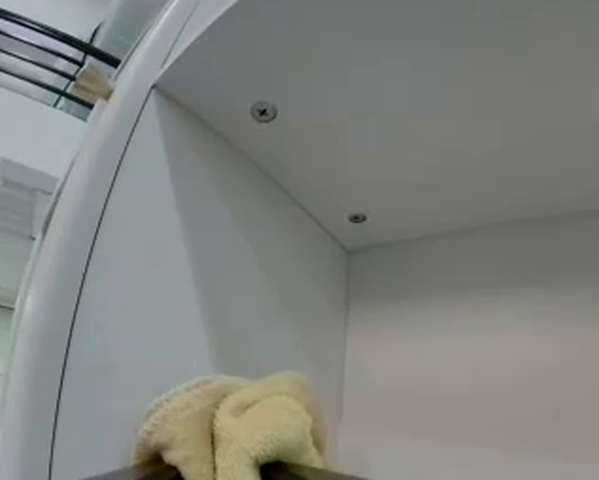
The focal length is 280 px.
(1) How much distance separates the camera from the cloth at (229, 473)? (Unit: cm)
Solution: 6.8
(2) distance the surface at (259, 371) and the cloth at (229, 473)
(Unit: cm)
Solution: 8.8
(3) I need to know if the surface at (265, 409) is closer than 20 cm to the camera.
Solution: Yes.
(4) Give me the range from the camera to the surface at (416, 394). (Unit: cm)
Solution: 21.6
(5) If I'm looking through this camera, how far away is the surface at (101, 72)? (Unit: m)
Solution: 0.144
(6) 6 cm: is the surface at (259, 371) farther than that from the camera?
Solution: Yes.
